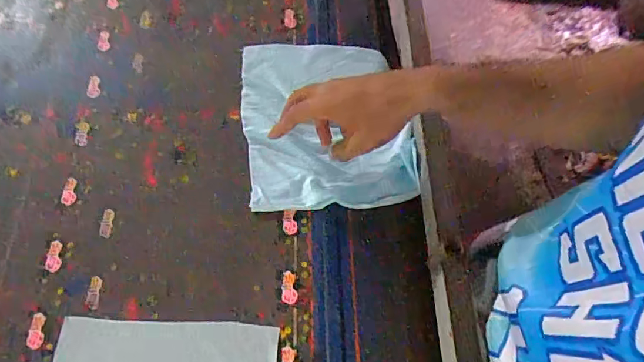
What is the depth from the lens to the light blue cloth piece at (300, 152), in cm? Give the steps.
Opposite edges: (242, 127), (411, 128)
True size across the view ≈ 21.2 cm
Apparent size = √((411 − 242)² + (128 − 127)²) = 169 px
Focal length ≈ 450 px
Distance from the camera = focal length × true size / apparent size = 450 × 21.2 / 169 = 56.4 cm
